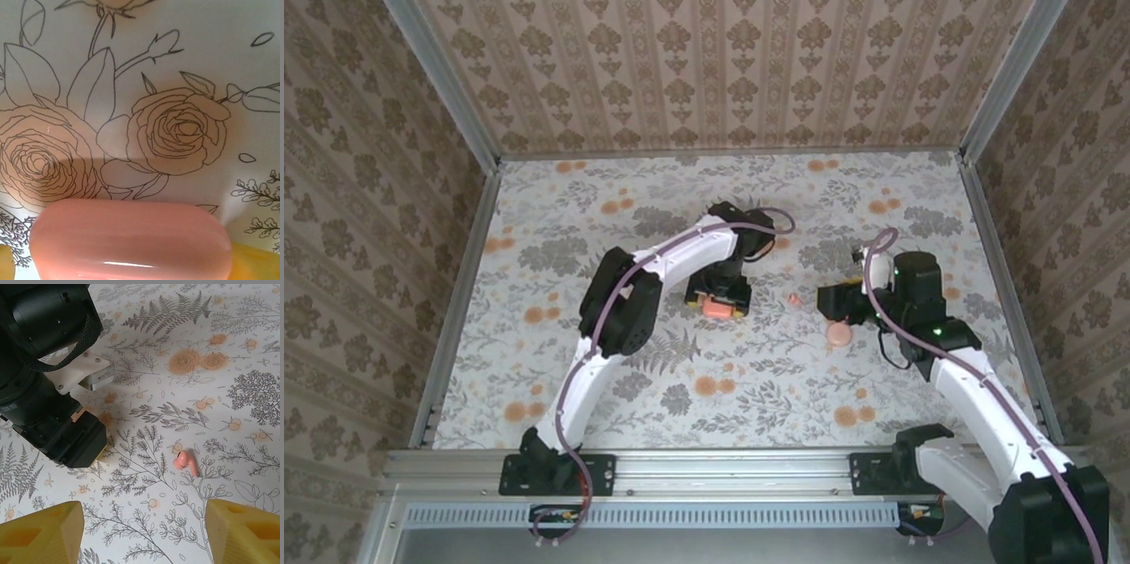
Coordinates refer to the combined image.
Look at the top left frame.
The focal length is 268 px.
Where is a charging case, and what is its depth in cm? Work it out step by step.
Pixel: (130, 257)
Edges: (31, 255), (231, 265)
Size in the image = √((231 − 31)² + (265 − 255)²) = 200 px
Physical size ≈ 5.6 cm
Distance = focal length × physical size ÷ size in the image = 268 × 5.6 ÷ 200 = 7.5 cm
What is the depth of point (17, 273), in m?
0.119
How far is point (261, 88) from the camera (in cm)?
6.2
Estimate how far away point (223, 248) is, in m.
0.073
